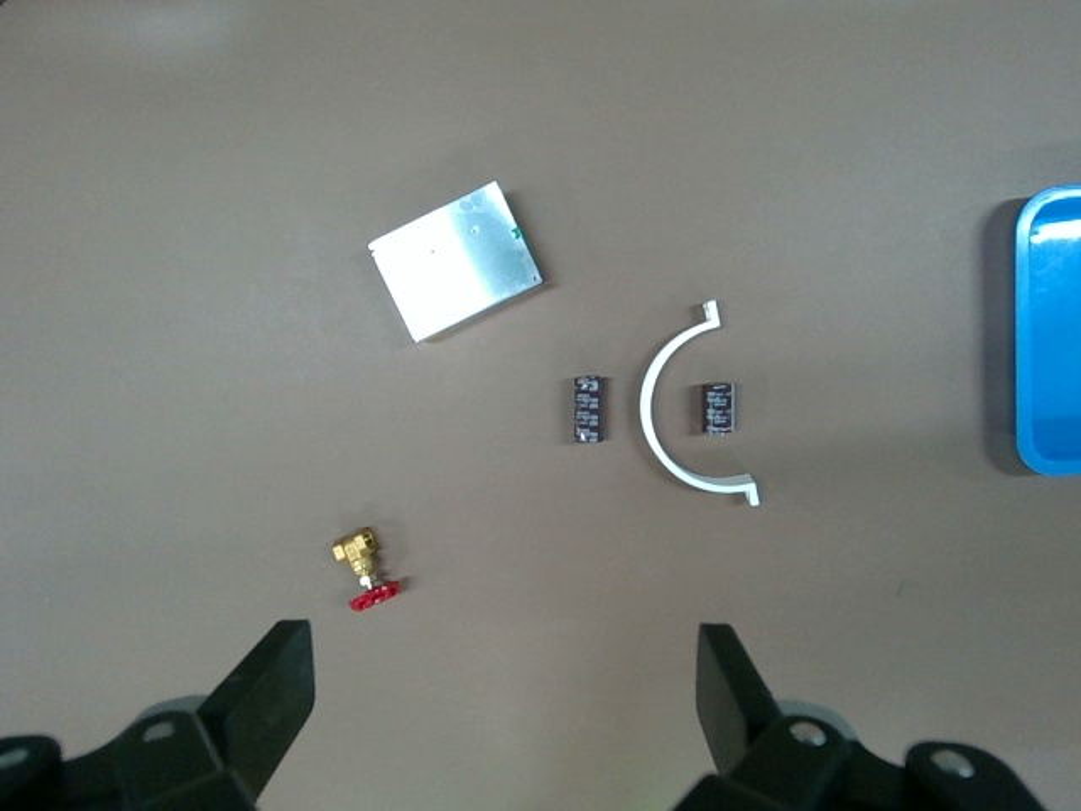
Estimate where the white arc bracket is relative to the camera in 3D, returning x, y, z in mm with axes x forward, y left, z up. (632, -188, -67)
